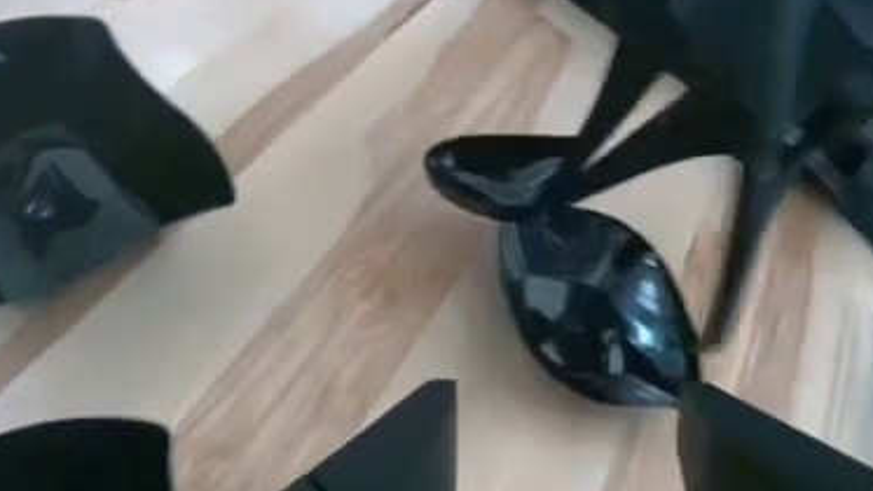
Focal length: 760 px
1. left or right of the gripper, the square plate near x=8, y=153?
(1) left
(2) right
(1)
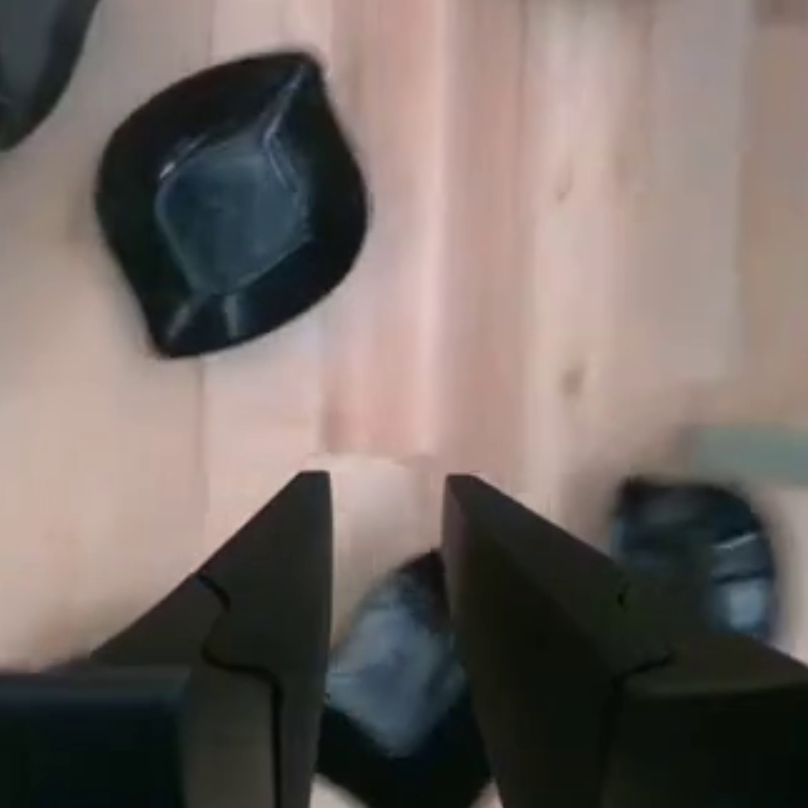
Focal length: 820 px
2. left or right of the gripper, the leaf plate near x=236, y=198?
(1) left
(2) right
(1)
